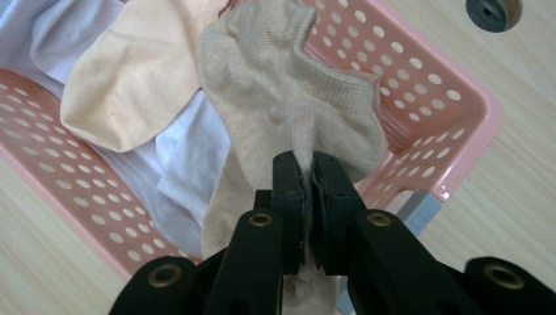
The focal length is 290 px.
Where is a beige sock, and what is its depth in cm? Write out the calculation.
Position in the image: (131, 85)
Endpoints: (107, 30), (188, 99)
Span in the image = √((188 - 107)² + (99 - 30)²) = 106 px
Actual span ≈ 7.8 cm
Depth = focal length × actual span / span in the image = 290 × 7.8 / 106 = 21.3 cm
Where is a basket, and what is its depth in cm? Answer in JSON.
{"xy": [441, 118], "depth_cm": 19.7}
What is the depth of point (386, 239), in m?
0.063
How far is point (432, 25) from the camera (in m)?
0.253
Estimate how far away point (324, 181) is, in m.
0.085
